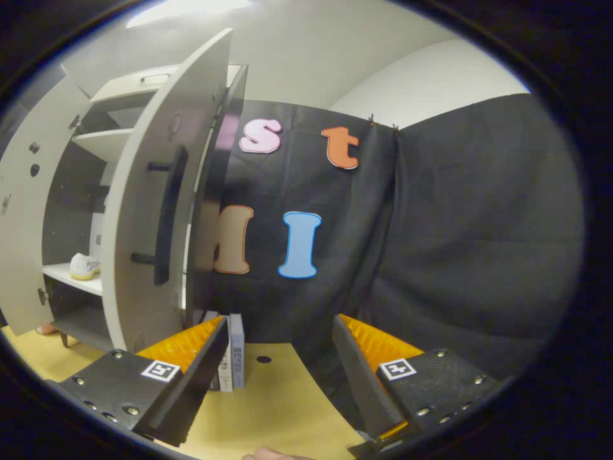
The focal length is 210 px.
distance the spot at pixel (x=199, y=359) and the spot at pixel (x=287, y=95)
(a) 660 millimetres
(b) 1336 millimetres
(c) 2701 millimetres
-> (c) 2701 millimetres
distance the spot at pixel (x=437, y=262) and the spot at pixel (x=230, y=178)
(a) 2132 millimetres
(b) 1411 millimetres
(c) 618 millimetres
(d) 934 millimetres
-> (d) 934 millimetres
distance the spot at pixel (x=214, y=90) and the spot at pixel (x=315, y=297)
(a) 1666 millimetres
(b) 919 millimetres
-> (b) 919 millimetres
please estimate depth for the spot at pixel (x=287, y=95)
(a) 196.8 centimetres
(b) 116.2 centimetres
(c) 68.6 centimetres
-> (a) 196.8 centimetres
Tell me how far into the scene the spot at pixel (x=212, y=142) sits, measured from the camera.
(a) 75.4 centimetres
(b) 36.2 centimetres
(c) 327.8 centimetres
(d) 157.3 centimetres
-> (b) 36.2 centimetres
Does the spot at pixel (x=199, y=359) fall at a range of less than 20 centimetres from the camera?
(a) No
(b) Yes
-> (b) Yes
